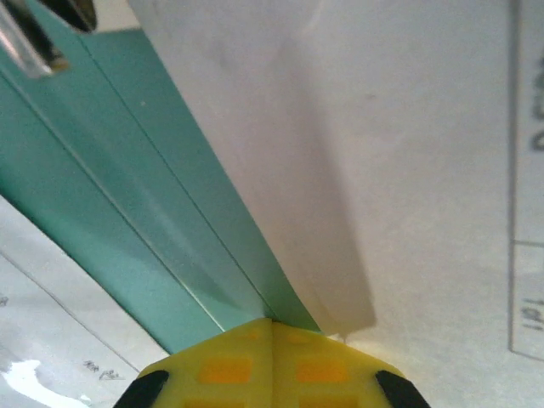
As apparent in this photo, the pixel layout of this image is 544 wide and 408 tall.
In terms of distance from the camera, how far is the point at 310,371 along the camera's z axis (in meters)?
0.069

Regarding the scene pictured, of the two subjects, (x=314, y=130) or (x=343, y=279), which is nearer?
(x=314, y=130)

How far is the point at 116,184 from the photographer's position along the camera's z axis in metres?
0.079

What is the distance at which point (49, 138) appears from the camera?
2.97 inches

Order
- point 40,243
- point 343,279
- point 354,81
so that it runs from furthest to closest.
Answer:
1. point 40,243
2. point 343,279
3. point 354,81

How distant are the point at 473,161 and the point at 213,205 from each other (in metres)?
0.051

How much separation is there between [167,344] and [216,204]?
0.065 m

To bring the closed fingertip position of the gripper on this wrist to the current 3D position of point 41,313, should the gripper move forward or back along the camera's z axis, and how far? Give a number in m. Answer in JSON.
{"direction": "forward", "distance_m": 0.023}

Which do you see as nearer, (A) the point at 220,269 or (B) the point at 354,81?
(B) the point at 354,81

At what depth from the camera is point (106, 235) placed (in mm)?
90

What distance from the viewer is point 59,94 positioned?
0.068 meters

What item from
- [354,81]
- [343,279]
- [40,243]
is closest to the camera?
[354,81]

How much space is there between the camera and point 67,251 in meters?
0.097

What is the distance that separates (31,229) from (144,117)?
0.056 meters

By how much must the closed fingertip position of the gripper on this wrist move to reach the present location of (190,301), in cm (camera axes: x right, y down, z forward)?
(-2.4, -0.9, 0.3)

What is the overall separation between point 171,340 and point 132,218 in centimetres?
4.9

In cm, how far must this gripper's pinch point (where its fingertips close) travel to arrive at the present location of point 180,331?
3.2

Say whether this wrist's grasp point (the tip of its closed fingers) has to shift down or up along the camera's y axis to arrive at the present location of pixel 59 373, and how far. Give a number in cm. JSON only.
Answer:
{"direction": "down", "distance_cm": 3.5}

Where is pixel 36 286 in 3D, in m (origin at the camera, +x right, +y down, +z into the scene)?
(-0.076, 0.026, 0.107)

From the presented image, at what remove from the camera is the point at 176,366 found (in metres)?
0.065

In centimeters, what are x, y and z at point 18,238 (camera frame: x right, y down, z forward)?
(-7.3, 0.9, 9.6)

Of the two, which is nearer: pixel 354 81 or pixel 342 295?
pixel 354 81

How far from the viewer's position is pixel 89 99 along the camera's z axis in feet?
0.220

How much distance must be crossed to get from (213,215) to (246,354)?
0.031m

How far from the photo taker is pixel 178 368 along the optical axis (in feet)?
0.212

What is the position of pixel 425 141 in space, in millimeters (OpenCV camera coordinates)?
(21, -9, 45)

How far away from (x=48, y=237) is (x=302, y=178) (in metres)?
0.079
